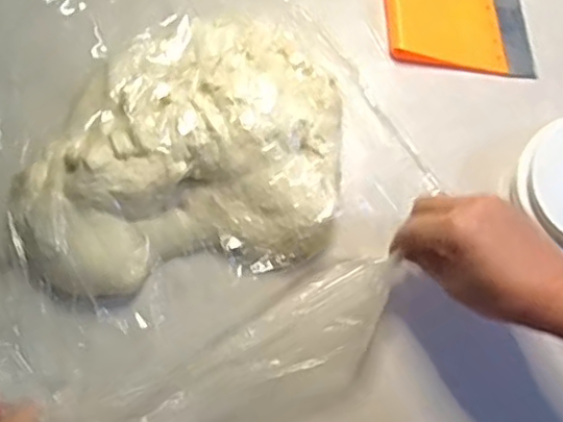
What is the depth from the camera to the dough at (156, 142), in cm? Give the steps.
Edge pixels: (12, 185), (339, 183)
True size across the line of sight ≈ 27.8 cm
Size in pixels = sqrt((339 - 12)^2 + (185 - 183)^2) = 327 px
Focal length ≈ 670 px
Distance from the camera = focal length * true size / size in pixels = 670 * 27.8 / 327 = 57.0 cm
